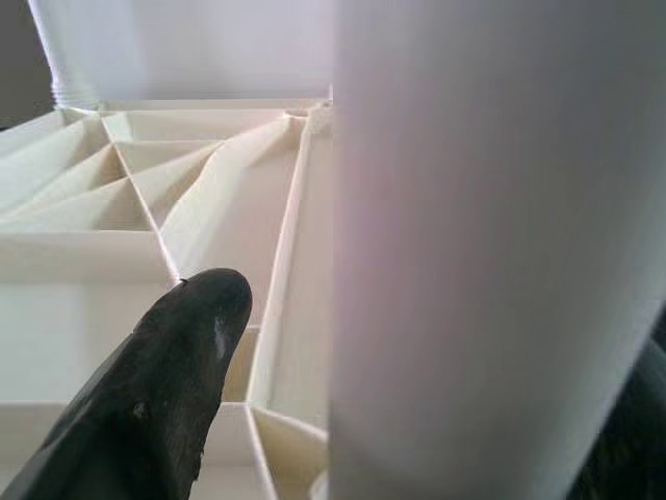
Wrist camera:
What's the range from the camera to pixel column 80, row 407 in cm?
Approximately 5.7 cm
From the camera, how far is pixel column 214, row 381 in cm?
Approximately 7.4 cm
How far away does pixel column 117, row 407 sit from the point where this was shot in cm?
Approximately 5.6 cm
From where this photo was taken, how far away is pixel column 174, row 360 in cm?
Approximately 6.5 cm
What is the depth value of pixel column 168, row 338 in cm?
Approximately 6.8 cm
